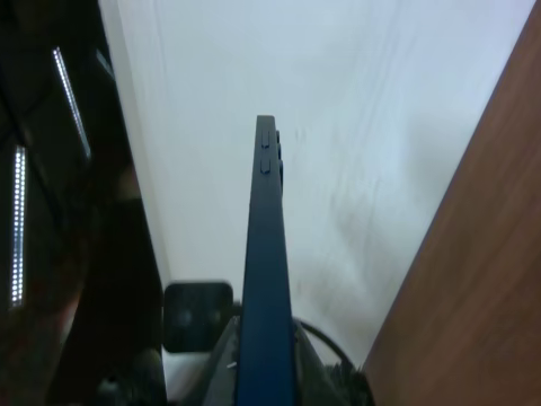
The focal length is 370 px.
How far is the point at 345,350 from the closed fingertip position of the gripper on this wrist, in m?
0.704

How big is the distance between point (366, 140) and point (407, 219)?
152 mm

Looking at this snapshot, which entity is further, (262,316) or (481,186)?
(481,186)

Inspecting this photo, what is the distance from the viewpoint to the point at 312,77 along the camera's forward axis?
0.352 meters

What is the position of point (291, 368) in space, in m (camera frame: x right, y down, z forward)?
(0.004, 0.030, 0.066)

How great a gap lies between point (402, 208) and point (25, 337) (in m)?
1.641

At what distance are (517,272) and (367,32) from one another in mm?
270

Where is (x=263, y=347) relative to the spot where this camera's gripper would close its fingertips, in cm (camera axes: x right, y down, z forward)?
(-0.2, -0.6, -2.4)

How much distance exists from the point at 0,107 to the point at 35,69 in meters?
0.189

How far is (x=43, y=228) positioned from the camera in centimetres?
149.7

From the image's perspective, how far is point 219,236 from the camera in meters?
0.484

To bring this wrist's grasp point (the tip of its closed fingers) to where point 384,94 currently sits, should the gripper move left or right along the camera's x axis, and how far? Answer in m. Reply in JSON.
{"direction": "right", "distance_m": 0.116}

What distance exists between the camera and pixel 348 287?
591mm

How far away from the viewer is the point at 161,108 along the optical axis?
357 mm

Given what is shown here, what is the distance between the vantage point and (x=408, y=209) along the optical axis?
19.08 inches

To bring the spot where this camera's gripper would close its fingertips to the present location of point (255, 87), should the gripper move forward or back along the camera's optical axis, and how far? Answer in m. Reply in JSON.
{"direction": "forward", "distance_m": 0.258}

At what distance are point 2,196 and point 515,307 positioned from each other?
5.272 ft

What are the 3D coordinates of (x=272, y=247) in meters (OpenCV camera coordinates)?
(0.000, 0.011, 0.092)

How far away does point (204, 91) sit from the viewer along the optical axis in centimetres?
35.1

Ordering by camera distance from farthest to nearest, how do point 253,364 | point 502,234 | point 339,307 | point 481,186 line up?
1. point 339,307
2. point 481,186
3. point 502,234
4. point 253,364

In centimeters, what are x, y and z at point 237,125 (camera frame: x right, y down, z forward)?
(-3.4, -8.0, 37.9)

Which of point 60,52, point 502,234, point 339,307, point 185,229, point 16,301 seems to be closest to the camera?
point 502,234

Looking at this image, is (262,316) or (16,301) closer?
(262,316)

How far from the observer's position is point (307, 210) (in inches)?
18.49

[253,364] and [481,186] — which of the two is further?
[481,186]

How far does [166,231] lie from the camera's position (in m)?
0.469

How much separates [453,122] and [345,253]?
0.229 metres
